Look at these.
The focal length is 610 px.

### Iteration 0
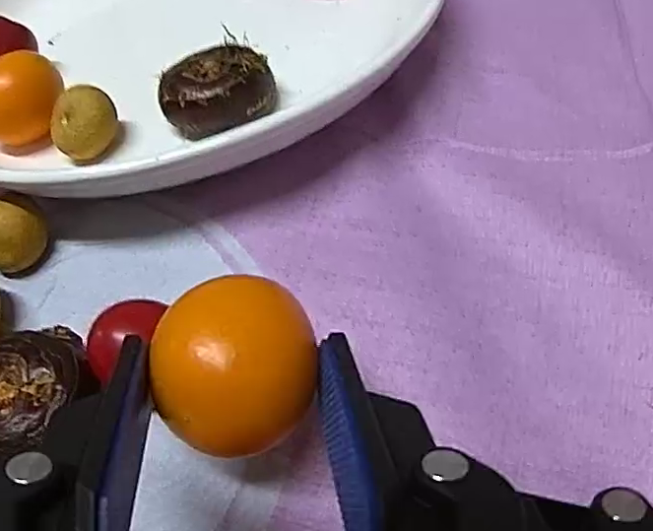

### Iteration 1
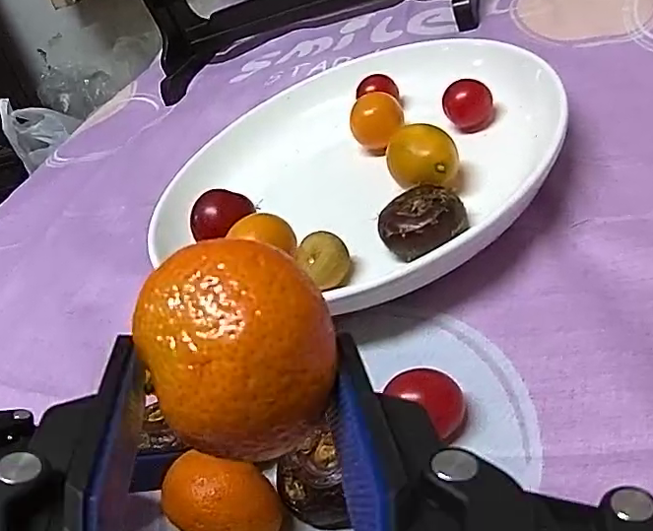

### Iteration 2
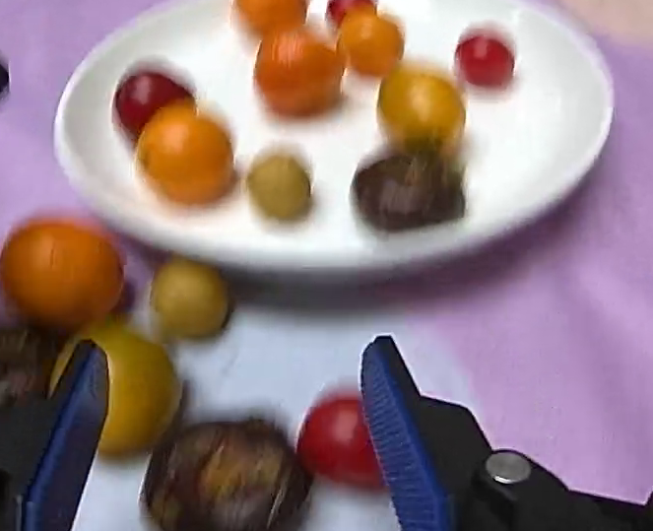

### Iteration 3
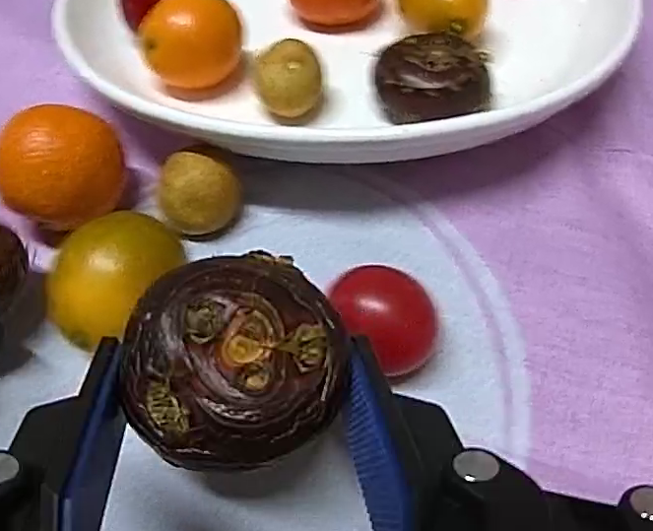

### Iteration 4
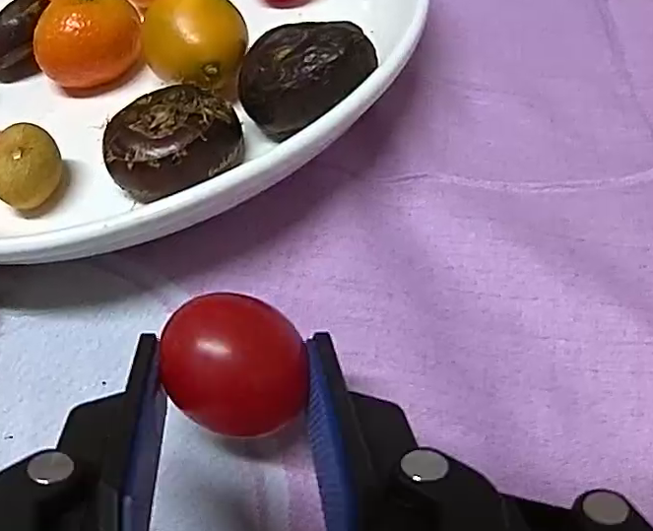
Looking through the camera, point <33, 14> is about 21.1 cm away.
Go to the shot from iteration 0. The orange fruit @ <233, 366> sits 11.1 cm from the camera.
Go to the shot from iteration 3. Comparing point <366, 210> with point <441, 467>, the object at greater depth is point <366, 210>.
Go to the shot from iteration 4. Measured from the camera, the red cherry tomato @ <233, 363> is 10.9 cm away.
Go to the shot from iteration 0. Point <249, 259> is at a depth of 18.8 cm.
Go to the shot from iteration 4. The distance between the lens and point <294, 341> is 11.6 cm.
